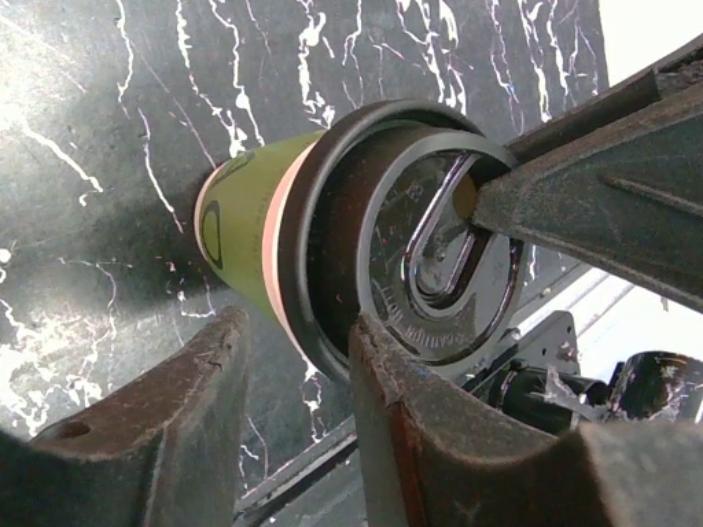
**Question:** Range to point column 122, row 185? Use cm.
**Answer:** Somewhere near 23.2 cm.

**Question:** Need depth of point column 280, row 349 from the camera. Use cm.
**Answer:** It's 29.2 cm away.

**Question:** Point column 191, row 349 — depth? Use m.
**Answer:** The camera is 0.113 m from point column 191, row 349.

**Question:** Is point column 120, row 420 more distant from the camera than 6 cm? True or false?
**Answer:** true

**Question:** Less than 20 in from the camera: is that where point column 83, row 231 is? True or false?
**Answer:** true

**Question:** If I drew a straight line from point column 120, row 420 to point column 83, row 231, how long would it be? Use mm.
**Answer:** approx 164 mm

